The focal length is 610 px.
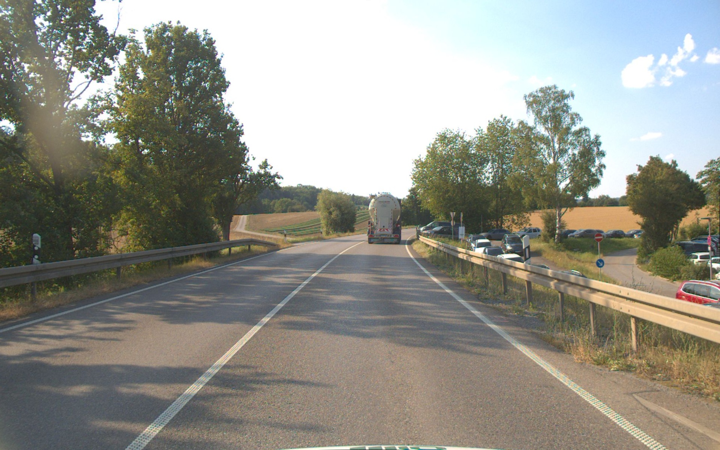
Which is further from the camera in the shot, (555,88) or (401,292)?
(555,88)

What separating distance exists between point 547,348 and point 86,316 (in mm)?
7250

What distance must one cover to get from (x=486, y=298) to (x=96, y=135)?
18.2 m

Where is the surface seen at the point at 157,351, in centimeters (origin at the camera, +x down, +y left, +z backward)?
(148, 249, -725)

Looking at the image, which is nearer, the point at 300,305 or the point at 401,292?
the point at 300,305

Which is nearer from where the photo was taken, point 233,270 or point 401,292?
point 401,292

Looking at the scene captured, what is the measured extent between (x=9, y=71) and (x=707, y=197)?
124ft

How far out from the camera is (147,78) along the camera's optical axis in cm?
2803

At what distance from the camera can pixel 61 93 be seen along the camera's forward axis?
1949 cm

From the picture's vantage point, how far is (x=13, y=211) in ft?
52.7

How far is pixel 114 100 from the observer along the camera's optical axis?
83.2 feet

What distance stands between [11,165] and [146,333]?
12563 millimetres

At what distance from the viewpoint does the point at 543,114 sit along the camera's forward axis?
60258 millimetres

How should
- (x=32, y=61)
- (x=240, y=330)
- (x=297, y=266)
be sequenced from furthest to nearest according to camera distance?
(x=297, y=266)
(x=32, y=61)
(x=240, y=330)

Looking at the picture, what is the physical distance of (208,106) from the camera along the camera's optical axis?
3149cm

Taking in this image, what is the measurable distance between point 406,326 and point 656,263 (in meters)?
42.0

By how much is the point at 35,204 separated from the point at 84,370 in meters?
13.0

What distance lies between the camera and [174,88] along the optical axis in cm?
2576

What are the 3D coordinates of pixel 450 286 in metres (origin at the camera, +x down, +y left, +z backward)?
(1.52, -2.08, -14.80)

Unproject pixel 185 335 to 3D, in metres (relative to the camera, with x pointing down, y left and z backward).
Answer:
(1.47, 2.45, -8.25)

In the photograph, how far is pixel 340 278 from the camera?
1688 cm

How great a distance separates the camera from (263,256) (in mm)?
28003

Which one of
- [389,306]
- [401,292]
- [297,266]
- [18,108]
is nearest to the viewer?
[389,306]
